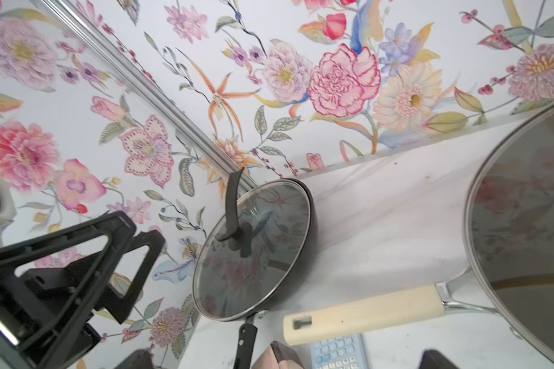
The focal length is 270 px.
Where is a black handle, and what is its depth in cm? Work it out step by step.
Pixel: (231, 193)
Opposite edges: (228, 238), (242, 167)
Span in pixels = √((242 − 228)² + (238 − 167)²) = 72 px
Real span ≈ 14.3 cm
Distance from the camera = focal length × real span ÷ span in pixels = 270 × 14.3 ÷ 72 = 53.6 cm
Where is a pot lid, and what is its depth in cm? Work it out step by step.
Pixel: (245, 263)
Opposite edges: (224, 320), (279, 180)
Span in pixels = √((279 − 224)² + (320 − 180)²) = 150 px
Real span ≈ 30.5 cm
Distance from the camera = focal length × real span ÷ span in pixels = 270 × 30.5 ÷ 150 = 54.9 cm
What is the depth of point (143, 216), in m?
0.696
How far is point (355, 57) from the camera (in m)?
0.493
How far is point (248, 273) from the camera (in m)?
0.516
